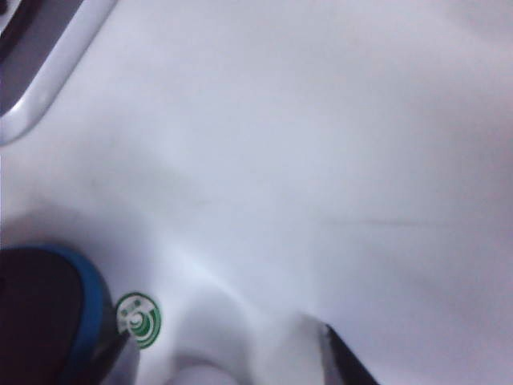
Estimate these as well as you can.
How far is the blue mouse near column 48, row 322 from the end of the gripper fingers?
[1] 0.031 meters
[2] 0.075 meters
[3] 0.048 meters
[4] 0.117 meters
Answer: [3] 0.048 meters
